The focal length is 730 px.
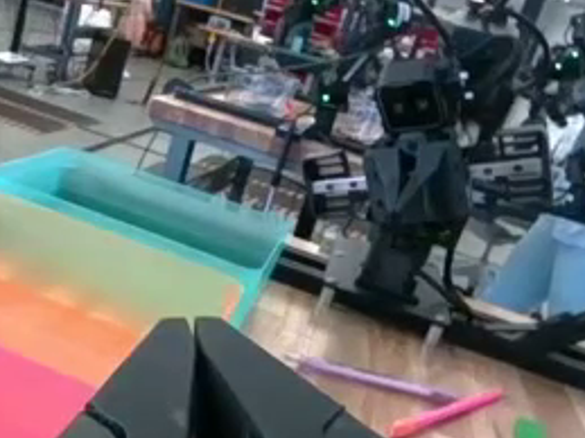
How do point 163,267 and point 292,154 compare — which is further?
point 292,154

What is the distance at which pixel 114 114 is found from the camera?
4.692 meters

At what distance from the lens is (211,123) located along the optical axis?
6.091 feet

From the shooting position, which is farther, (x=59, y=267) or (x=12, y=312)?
(x=59, y=267)

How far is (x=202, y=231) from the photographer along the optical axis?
0.775 meters

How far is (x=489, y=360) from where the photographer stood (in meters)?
0.750

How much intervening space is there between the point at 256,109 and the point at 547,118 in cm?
146.7

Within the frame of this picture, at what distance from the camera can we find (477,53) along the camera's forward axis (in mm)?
621

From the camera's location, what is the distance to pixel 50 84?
487.9cm

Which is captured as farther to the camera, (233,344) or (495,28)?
(495,28)

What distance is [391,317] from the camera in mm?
756

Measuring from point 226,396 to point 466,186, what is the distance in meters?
0.558

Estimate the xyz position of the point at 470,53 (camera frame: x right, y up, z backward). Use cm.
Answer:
(13.7, 13.2, -62.5)

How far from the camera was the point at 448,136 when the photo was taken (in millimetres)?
612

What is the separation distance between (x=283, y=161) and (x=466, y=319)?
1.096 m

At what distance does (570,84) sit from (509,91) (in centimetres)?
5.2

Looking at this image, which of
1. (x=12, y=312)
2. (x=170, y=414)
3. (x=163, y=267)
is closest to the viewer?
(x=170, y=414)

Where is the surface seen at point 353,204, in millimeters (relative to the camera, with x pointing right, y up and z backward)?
(50, 13, -671)

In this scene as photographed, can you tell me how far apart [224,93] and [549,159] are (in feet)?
5.374

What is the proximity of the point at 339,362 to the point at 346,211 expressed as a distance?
0.445 feet

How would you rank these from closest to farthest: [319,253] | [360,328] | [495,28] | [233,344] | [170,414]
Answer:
[170,414] < [233,344] < [495,28] < [360,328] < [319,253]

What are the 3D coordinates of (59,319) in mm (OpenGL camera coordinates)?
(-172, -75, -523)

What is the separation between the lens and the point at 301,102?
2268mm
